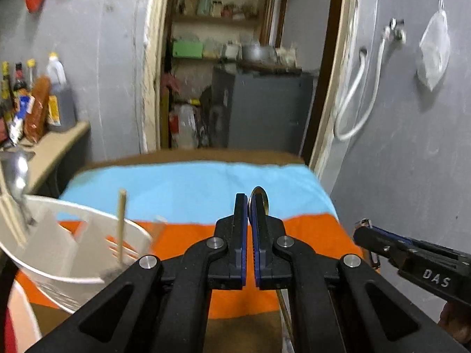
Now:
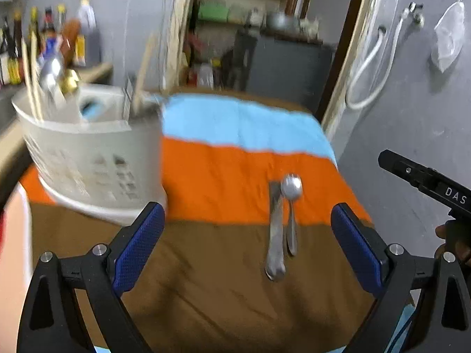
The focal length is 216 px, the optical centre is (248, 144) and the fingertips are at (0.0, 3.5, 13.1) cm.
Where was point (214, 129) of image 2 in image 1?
[202, 203]
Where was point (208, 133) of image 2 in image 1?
[197, 210]
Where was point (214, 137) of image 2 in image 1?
[204, 214]
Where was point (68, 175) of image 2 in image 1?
[60, 296]
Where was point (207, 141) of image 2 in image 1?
[197, 220]
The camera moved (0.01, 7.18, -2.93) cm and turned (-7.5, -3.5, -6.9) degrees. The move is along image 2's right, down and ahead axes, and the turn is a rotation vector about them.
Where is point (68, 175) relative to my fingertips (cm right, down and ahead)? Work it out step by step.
Same point in image 1: (60, 296)
Lens distortion: too large to triangulate
Estimated depth ≈ 15.4 cm
Right of the camera ≈ -17.6 cm
Down from the camera ≈ 3.0 cm
From the fingertips = (right, down, depth) − fingertips = (-17.6, 3.0, 15.4) − (0.0, 3.5, 13.1) = (-17.6, -0.5, 2.3) cm
Would closing now pinch that exact spot? no
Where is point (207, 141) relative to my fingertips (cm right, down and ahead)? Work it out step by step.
Same point in image 1: (197, 220)
Lens distortion: too large to triangulate
Estimated depth ≈ 35.7 cm
Right of the camera = (x − centre x) × depth ÷ focal length = (207 − 248) × 35.7 ÷ 216 = -6.8 cm
Down from the camera = (y − centre y) × depth ÷ focal length = (141 − 144) × 35.7 ÷ 216 = -0.5 cm
From the fingertips = (right, down, depth) − fingertips = (-6.8, -0.5, 35.7) − (0.0, 3.5, 13.1) = (-6.8, -4.0, 22.6) cm
Would closing now pinch that exact spot? no
